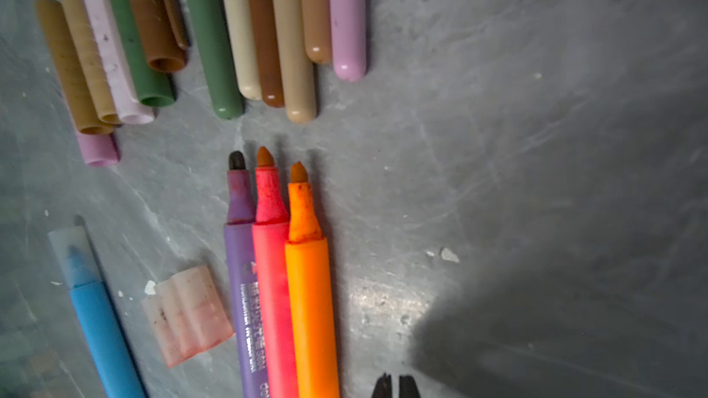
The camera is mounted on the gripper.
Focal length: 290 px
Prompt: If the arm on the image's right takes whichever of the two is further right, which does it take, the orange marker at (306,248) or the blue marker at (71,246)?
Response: The orange marker

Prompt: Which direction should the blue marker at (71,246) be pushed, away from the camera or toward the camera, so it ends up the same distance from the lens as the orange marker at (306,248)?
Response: Toward the camera

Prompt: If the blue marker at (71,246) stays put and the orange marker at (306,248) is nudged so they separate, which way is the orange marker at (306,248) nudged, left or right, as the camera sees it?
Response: Right

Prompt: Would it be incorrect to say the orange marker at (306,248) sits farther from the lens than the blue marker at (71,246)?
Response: Yes

